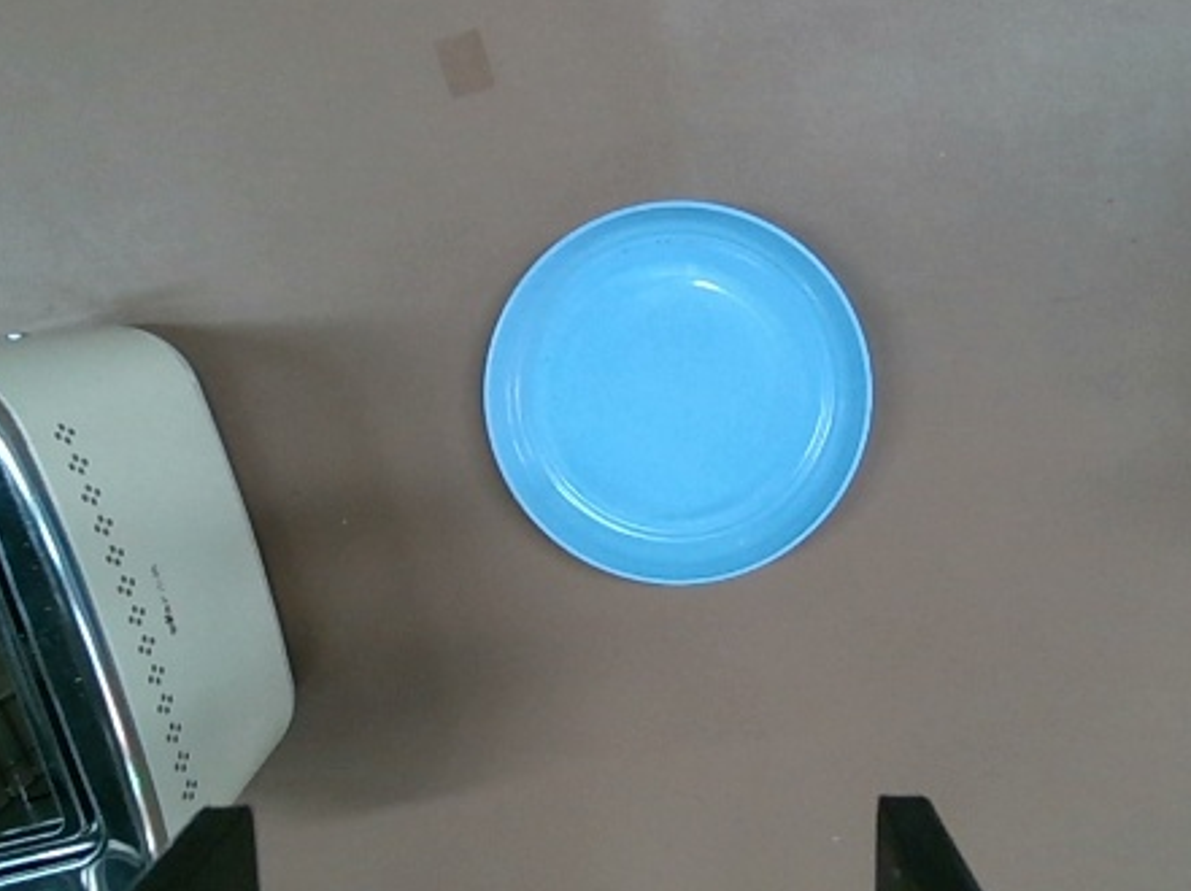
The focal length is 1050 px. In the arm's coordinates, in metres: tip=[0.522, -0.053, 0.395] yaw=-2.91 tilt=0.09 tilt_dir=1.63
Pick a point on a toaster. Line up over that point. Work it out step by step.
Toaster: pixel (17, 498)
Spot straight below the gripper: (633, 412)
Offset right in the picture ≈ -0.225 m
Offset up in the picture ≈ 0.000 m
Picture right, in the arm's axes = (cos(yaw), sin(yaw)) = (cos(-2.91), sin(-2.91)) = (-0.973, -0.230)
Picture up, in the arm's axes = (-sin(yaw), cos(yaw)) = (0.230, -0.973)
Move = offset right · picture right + offset up · picture up = -0.225 · (-0.973, -0.230) + 0.000 · (0.230, -0.973) = (0.219, 0.052) m
Target = tip + move = (0.522, -0.053) + (0.219, 0.052) = (0.741, -0.001) m
Distance to move = √(0.219² + 0.052²) = 0.225 m
Lined up before moving (within 0.02 m)? 0.225 ≥ 0.02, so no
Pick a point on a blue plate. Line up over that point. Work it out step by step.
Blue plate: pixel (676, 390)
Spot straight below the gripper: (633, 412)
Offset right in the picture ≈ 0.022 m
Offset up in the picture ≈ 0.011 m
Picture right, in the arm's axes = (cos(yaw), sin(yaw)) = (cos(-2.91), sin(-2.91)) = (-0.973, -0.230)
Picture up, in the arm's axes = (-sin(yaw), cos(yaw)) = (0.230, -0.973)
Move = offset right · picture right + offset up · picture up = 0.022 · (-0.973, -0.230) + 0.011 · (0.230, -0.973) = (-0.019, -0.016) m
Target = tip + move = (0.522, -0.053) + (-0.019, -0.016) = (0.503, -0.069) m
Distance to move = √((-0.019)² + (-0.016)²) = 0.025 m
Lined up before moving (within 0.02 m)? 0.025 ≥ 0.02, so no
